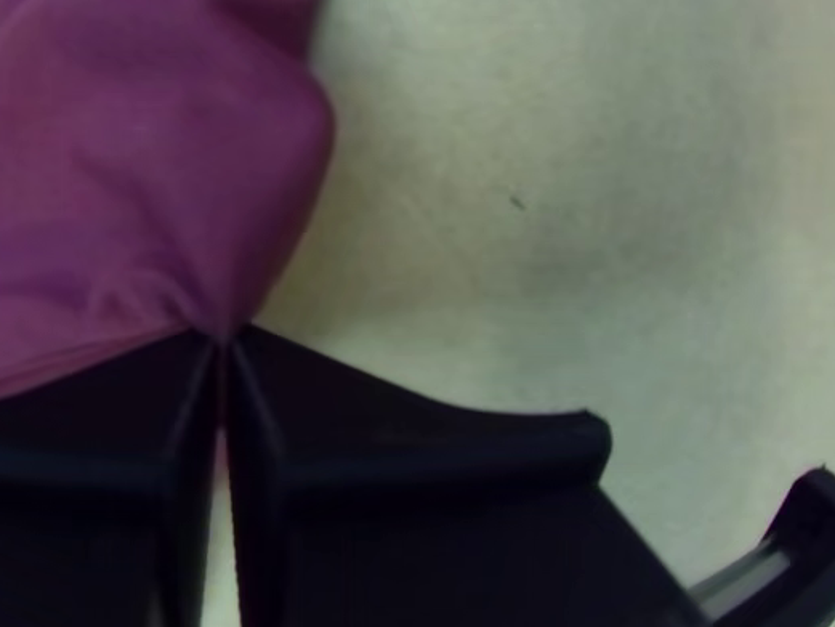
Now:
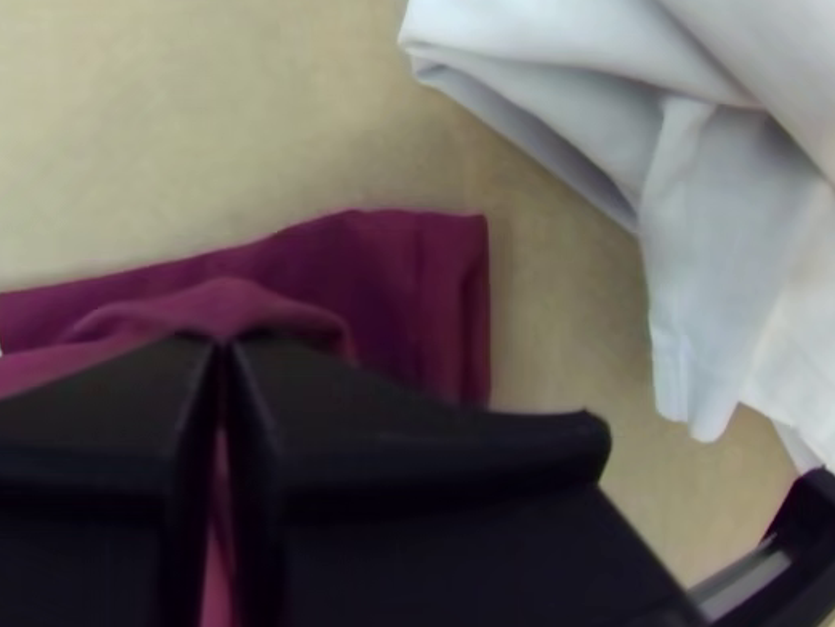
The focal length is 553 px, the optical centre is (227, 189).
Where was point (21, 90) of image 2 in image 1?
out of view
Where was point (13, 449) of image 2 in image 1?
on the gripper
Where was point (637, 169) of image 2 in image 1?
out of view
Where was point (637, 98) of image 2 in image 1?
out of view
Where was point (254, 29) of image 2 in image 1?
out of view
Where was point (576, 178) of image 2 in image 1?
out of view
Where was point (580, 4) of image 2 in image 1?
out of view
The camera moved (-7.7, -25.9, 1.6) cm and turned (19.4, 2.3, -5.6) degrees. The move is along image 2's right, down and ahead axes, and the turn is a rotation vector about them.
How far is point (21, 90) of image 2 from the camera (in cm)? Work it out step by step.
Match in image 1: out of view, so can't triangulate
Depth by eye ≈ 22.3 cm
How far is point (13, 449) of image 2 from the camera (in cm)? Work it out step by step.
Match in image 1: it moves with the camera, so can't triangulate
Depth by eye ≈ 3.8 cm
